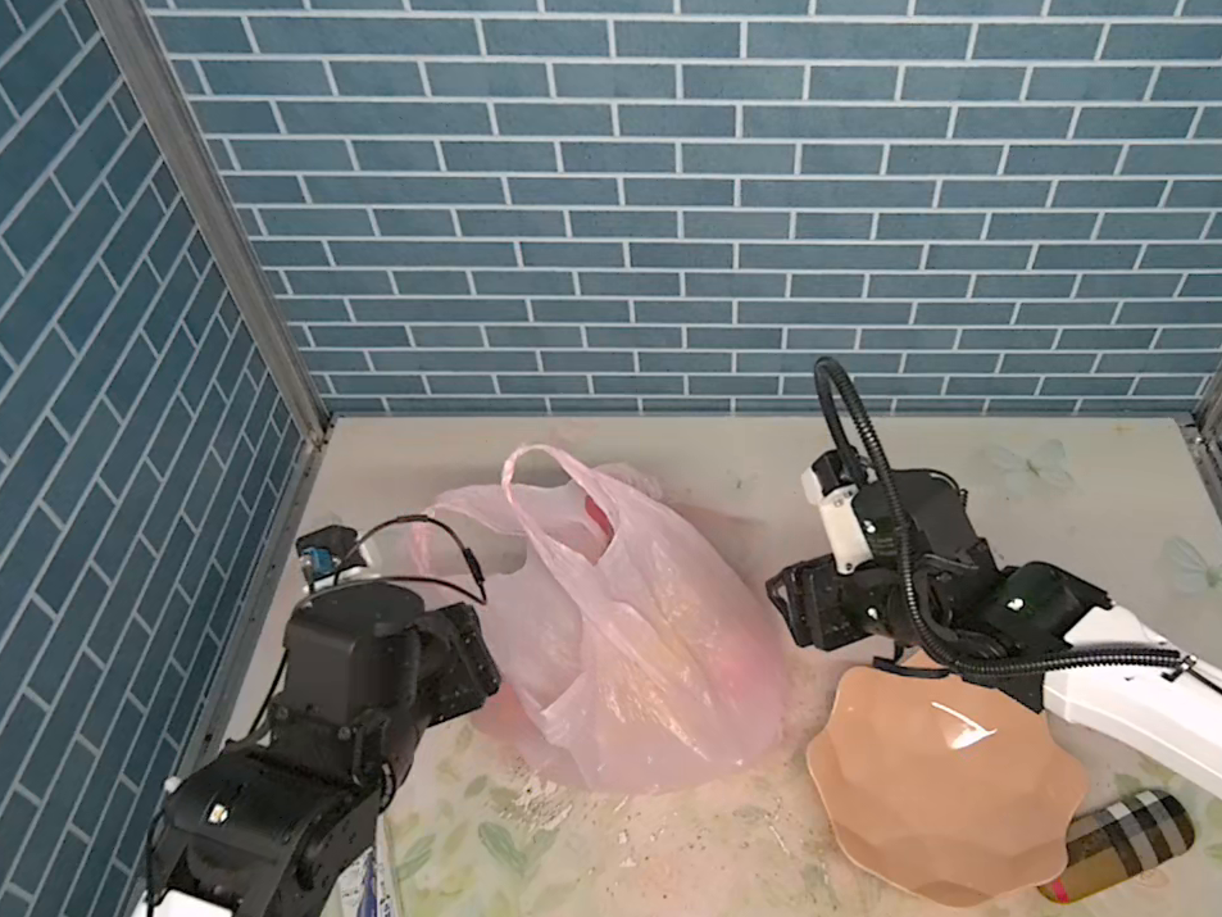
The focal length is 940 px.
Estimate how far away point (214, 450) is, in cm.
104.0
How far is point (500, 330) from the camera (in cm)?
116.4
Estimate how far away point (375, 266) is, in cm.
108.8
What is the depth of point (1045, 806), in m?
0.897
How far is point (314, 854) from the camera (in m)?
0.448
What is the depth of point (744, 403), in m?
1.263
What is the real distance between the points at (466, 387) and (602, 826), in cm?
62.2
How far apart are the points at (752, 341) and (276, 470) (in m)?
0.619
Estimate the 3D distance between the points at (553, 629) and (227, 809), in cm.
41.7
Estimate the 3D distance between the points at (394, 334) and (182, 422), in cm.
27.1
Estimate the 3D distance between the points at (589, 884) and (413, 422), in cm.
66.5
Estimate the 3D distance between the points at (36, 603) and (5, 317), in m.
0.229
